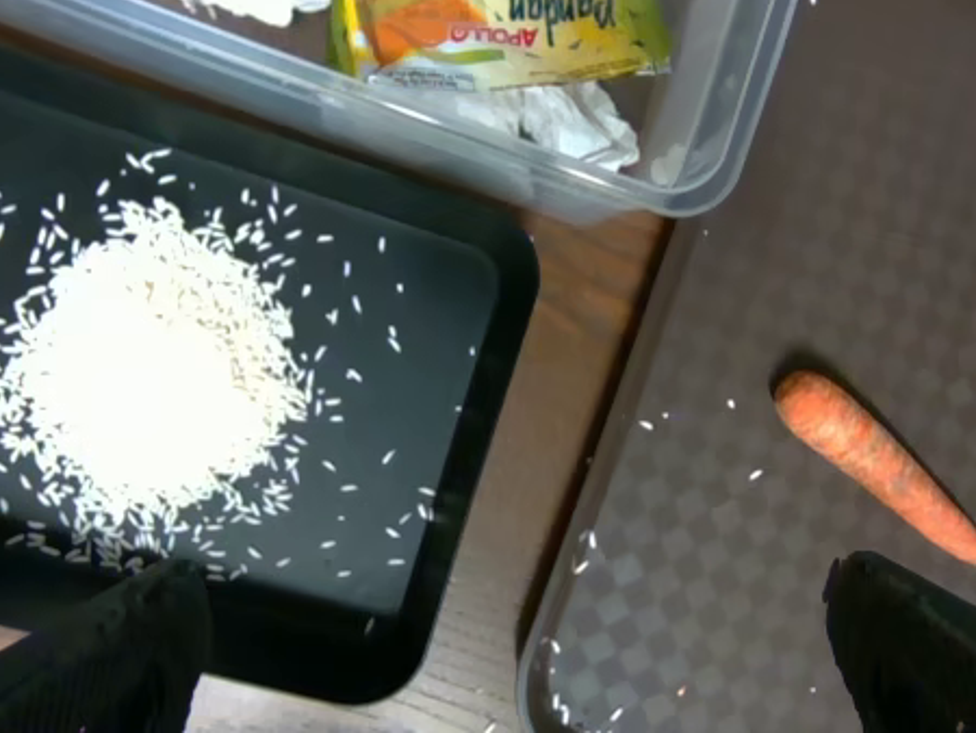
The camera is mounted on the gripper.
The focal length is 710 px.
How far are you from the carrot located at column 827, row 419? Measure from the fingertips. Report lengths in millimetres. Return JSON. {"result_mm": 234}
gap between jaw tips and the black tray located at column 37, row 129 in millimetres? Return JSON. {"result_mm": 279}
